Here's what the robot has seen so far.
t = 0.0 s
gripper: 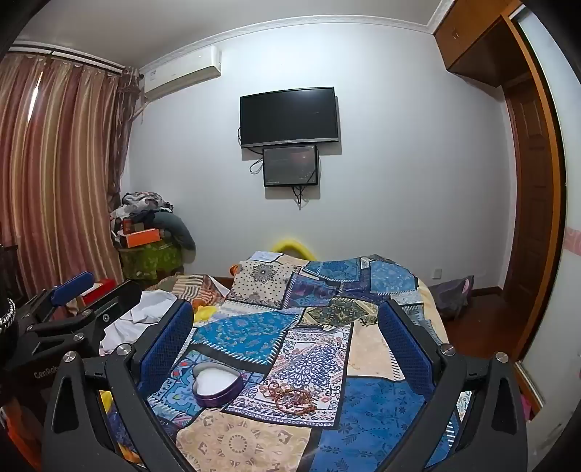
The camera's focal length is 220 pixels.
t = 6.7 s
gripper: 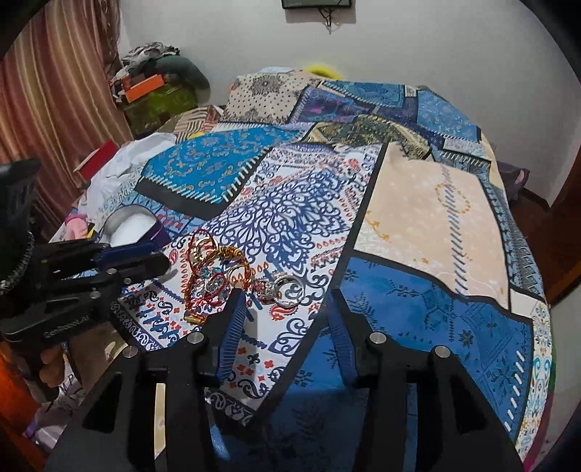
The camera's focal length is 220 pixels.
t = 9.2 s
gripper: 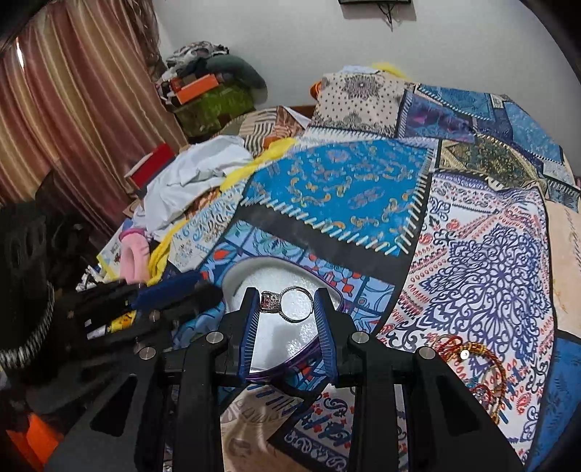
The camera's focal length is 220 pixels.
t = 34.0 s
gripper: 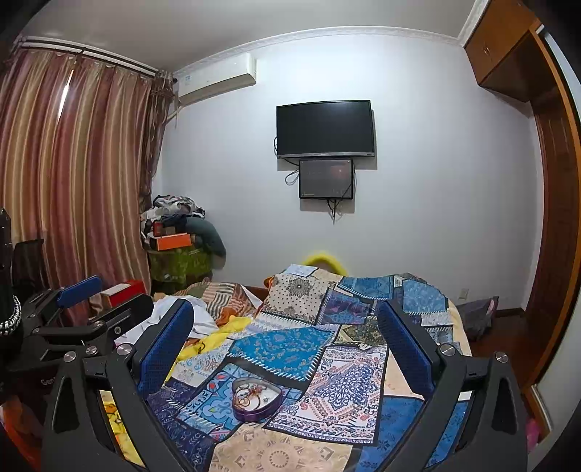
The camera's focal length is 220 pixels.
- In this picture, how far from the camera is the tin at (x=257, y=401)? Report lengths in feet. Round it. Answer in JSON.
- {"answer_ft": 1}
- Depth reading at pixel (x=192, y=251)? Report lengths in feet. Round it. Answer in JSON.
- {"answer_ft": 6}
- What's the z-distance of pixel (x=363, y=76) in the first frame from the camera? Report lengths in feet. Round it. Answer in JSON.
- {"answer_ft": 4}
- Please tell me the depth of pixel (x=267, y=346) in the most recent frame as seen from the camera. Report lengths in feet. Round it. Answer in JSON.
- {"answer_ft": 2}
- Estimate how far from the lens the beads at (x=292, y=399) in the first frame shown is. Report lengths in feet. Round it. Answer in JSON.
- {"answer_ft": 1}
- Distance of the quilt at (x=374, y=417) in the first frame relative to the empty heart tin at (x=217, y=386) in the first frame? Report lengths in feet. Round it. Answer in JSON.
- {"answer_ft": 1}
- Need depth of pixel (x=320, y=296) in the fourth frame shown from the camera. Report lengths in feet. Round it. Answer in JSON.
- {"answer_ft": 3}
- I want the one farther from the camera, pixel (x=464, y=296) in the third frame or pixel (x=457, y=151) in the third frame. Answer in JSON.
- {"answer": "pixel (x=457, y=151) in the third frame"}
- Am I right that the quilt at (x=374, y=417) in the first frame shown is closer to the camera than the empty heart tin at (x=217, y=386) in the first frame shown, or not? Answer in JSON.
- {"answer": true}
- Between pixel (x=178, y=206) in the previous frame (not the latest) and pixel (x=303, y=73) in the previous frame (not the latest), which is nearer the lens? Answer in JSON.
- {"answer": "pixel (x=178, y=206) in the previous frame (not the latest)"}
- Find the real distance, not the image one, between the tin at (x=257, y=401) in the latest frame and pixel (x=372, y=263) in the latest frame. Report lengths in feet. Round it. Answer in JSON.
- {"answer_ft": 5}
